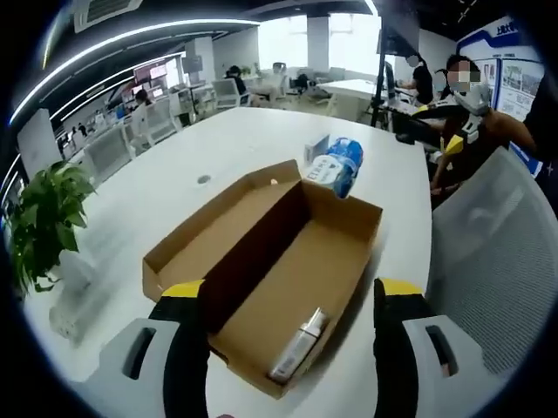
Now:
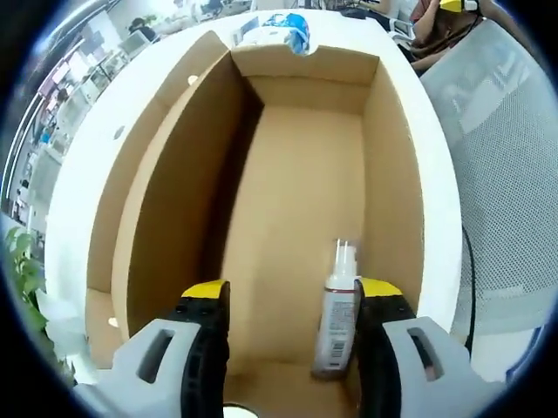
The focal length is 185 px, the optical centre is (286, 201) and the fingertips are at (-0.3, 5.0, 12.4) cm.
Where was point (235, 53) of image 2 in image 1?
[303, 183]
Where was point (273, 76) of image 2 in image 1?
[321, 202]
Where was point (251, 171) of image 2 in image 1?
[287, 258]
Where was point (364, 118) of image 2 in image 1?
[366, 245]
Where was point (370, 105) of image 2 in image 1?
[370, 239]
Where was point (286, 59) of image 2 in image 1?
[330, 197]
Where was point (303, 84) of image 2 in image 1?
[338, 212]
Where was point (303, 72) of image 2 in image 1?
[338, 208]
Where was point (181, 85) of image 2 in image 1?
[266, 180]
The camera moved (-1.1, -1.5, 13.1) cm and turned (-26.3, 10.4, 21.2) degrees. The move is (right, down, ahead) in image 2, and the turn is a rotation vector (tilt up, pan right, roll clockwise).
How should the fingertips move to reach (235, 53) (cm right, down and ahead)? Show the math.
In image 1: (303, 183)
Lens distortion: too large to triangulate
Depth by eye ≈ 13.7 cm
Right of the camera ≈ -5.2 cm
Down from the camera ≈ -15.0 cm
From the fingertips = (right, down, depth) − fingertips = (-5.2, -15.0, 13.7) − (-0.3, 5.0, 12.4) = (-4.9, -20.0, 1.3) cm
Between the fingers? no
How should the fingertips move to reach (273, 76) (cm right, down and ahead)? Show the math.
In image 1: (321, 202)
Lens distortion: too large to triangulate
Depth by eye ≈ 16.6 cm
Right of the camera ≈ -1.5 cm
Down from the camera ≈ -13.6 cm
From the fingertips = (right, down, depth) − fingertips = (-1.5, -13.6, 16.6) − (-0.3, 5.0, 12.4) = (-1.2, -18.6, 4.2) cm
Between the fingers? no
